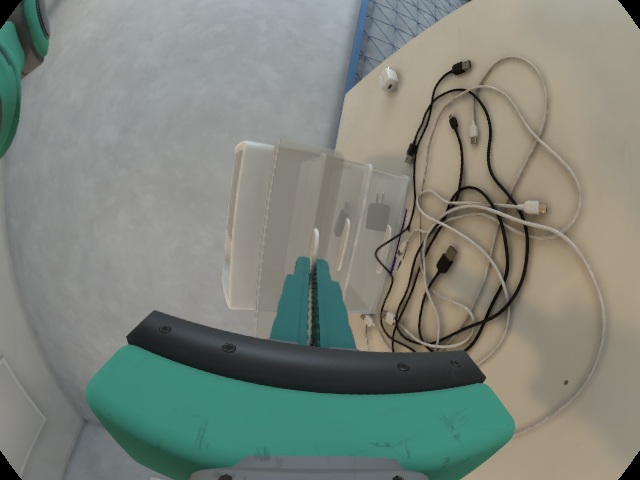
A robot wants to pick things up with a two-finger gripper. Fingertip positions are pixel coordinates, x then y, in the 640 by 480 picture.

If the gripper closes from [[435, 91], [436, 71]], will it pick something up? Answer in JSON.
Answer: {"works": false, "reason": "misses"}

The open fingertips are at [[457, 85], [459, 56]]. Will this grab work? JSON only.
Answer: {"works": true}

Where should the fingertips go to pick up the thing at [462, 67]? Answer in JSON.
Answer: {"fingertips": [[455, 61], [456, 82]]}

